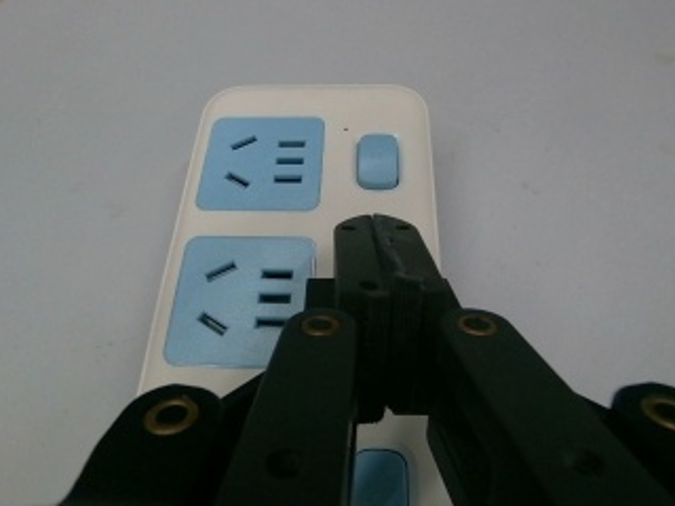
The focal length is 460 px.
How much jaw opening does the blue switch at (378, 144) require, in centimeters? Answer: 1.1
